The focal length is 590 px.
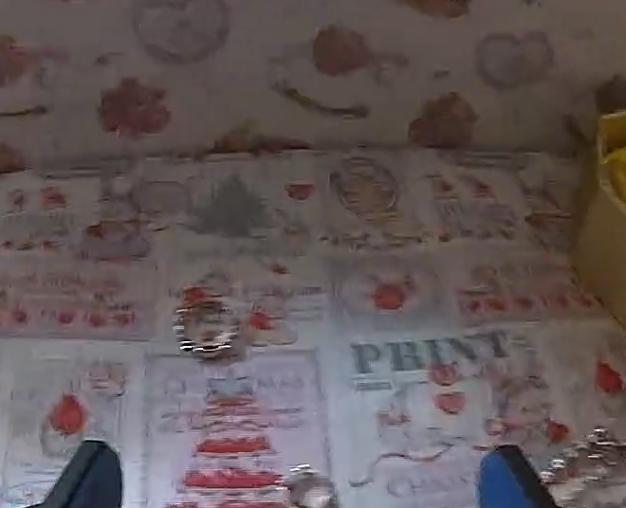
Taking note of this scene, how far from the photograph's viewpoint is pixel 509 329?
7.56 inches

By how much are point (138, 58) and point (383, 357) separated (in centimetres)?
14.2

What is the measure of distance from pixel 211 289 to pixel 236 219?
3.5cm

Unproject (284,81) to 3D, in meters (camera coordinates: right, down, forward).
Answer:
(-0.011, -0.069, 0.225)

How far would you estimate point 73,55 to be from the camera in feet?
0.65

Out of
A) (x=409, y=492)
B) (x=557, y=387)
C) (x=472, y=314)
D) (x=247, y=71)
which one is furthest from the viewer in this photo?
(x=247, y=71)

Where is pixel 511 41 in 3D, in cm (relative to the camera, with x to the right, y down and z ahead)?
(8.1, -8.7, 21.7)

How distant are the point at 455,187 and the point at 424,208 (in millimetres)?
19

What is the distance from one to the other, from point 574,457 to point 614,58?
6.81 inches

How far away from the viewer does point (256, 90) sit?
0.23 metres

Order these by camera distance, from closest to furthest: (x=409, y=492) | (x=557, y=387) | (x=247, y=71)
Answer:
(x=409, y=492) → (x=557, y=387) → (x=247, y=71)

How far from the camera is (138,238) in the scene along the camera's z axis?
0.691 ft

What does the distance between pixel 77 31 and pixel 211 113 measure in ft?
0.21

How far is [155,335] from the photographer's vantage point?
0.18 m

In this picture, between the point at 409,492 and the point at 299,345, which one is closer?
the point at 409,492

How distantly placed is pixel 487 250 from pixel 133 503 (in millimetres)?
154

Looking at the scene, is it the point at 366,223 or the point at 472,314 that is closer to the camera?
the point at 472,314

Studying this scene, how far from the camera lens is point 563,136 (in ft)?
0.85

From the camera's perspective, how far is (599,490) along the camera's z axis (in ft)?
0.49

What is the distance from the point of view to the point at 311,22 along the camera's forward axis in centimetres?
20.6

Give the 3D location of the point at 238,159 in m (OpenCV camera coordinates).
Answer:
(-0.031, -0.040, 0.241)

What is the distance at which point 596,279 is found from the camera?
20.4cm

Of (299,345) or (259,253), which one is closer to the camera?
(299,345)
